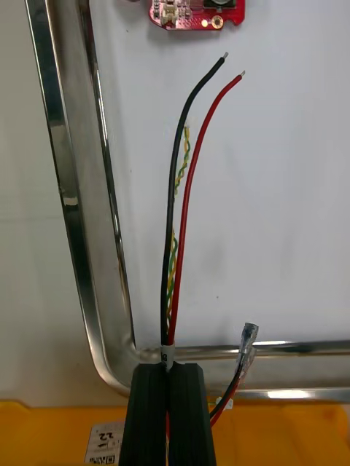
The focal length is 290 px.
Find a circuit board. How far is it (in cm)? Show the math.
Position in the image: (178, 15)
Opposite edges: (149, 15), (243, 15)
Apparent size = 243 - 149 = 94 px
Real size ≈ 5.1 cm
Distance = focal length * real size / apparent size = 290 * 5.1 / 94 = 15.7 cm
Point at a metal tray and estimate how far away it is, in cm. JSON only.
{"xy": [62, 39], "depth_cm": 14.7}
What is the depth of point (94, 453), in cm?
19.1
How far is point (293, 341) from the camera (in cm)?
20.2
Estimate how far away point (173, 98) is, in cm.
17.0
